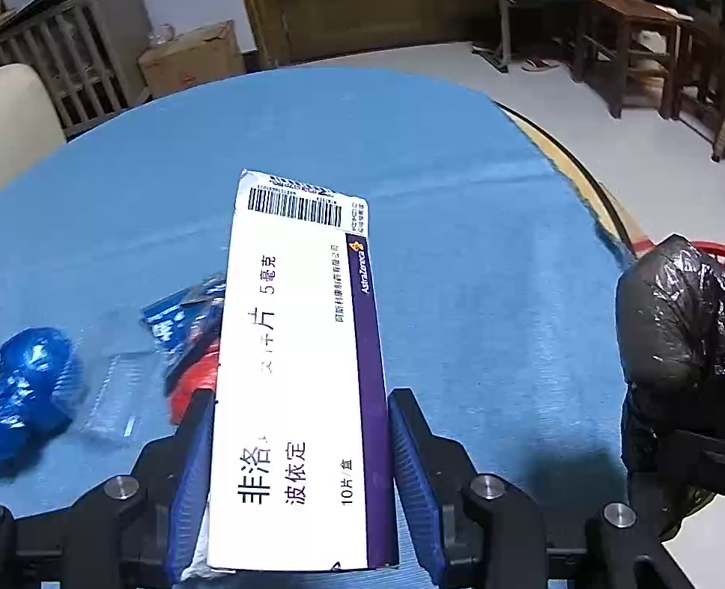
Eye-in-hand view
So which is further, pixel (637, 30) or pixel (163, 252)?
pixel (637, 30)
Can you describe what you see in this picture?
A gripper holds a white and purple medicine box upright over a round table with a blue cover, with shiny blue and red items and clear plastic on the left, a black plastic-wrapped object on the right, and a carton and wooden stools in the background.
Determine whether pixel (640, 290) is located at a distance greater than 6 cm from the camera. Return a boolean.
true
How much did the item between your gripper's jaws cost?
I can't tell its price from this photo.
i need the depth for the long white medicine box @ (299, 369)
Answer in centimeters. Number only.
11.8
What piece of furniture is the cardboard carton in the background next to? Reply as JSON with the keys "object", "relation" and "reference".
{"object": "cardboard carton", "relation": "next to", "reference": "slatted wooden furniture"}
